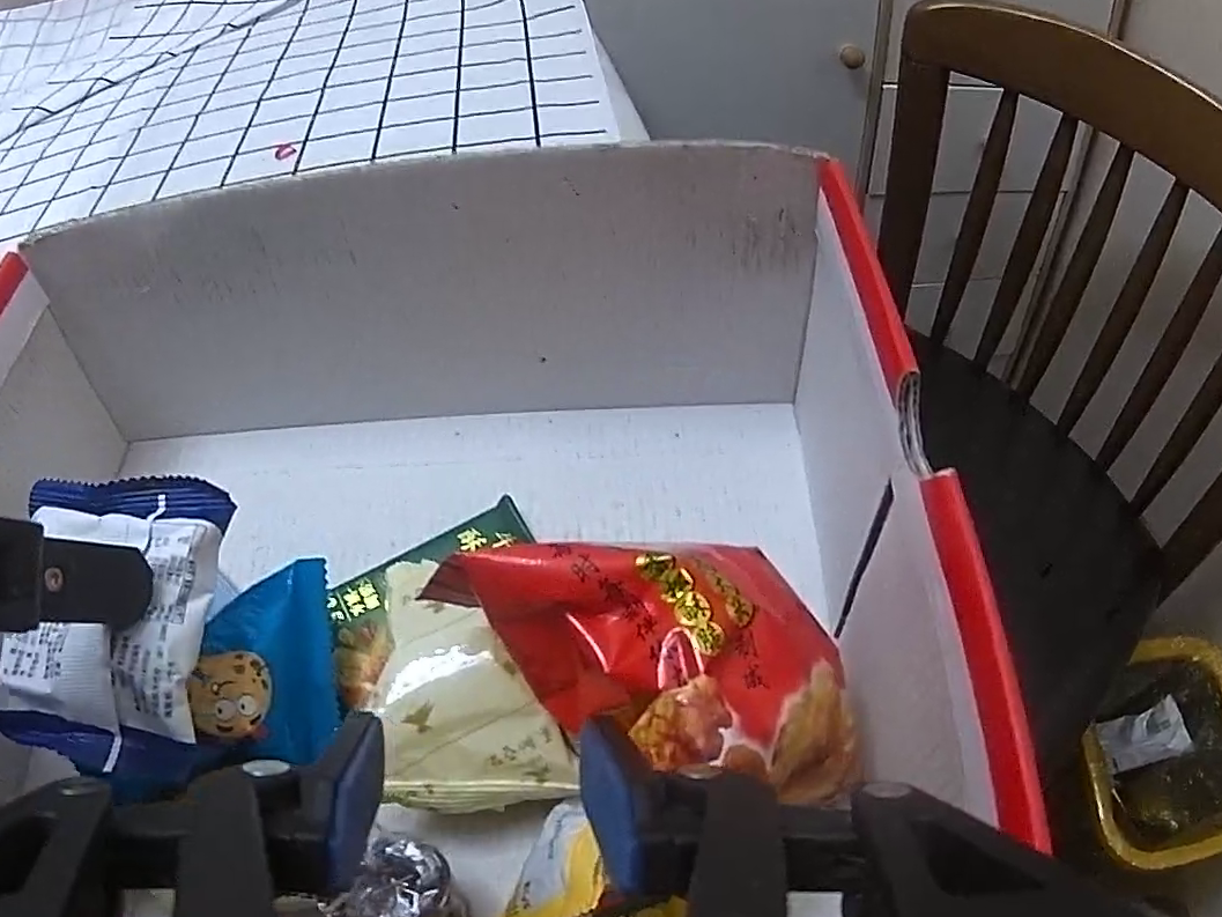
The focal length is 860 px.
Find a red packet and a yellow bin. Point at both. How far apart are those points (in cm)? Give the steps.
Red packet: pixel (665, 635), depth ≈ 17.5 cm
Yellow bin: pixel (1171, 749), depth ≈ 67.5 cm
Difference across the image ≈ 71.9 cm
Depth difference = 67.5 - 17.5 = 50.0 cm
Straight-line distance = sqrt(difference across the image^2 + depth difference^2) = sqrt(71.9^2 + 50.0^2) = 87.6 cm
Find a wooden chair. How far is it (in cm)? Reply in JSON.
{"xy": [1139, 267], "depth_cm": 53.1}
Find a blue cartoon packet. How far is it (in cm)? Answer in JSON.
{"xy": [260, 672], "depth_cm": 23.2}
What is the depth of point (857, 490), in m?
0.22
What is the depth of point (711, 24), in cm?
65.3
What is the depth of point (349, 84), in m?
0.54
